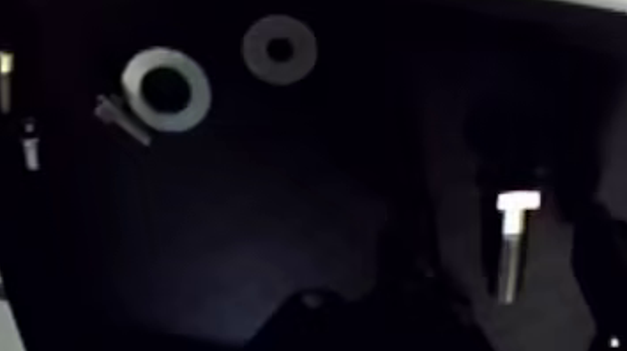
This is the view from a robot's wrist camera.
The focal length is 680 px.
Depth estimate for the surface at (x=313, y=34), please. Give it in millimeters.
154 mm
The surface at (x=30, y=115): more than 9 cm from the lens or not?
yes
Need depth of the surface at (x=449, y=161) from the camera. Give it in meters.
0.172 m
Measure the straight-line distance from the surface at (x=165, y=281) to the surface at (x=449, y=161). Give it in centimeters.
9.4 cm
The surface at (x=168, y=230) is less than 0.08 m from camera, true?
no
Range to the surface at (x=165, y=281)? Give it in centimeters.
20.4 cm
